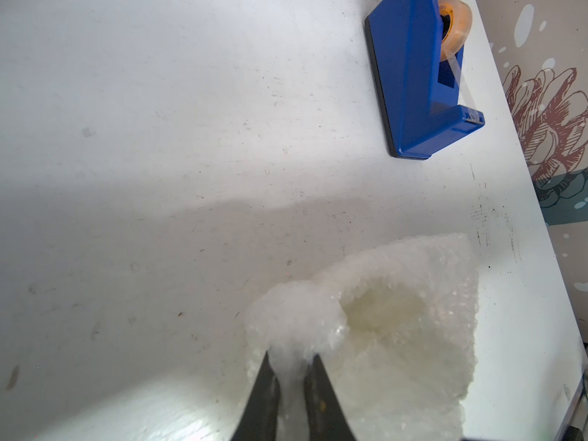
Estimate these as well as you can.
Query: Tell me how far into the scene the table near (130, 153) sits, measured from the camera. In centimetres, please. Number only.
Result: 13.2
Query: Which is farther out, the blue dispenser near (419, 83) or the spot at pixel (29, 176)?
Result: blue dispenser near (419, 83)
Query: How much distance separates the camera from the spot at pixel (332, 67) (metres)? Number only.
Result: 0.231
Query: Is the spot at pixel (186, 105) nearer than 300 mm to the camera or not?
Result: Yep
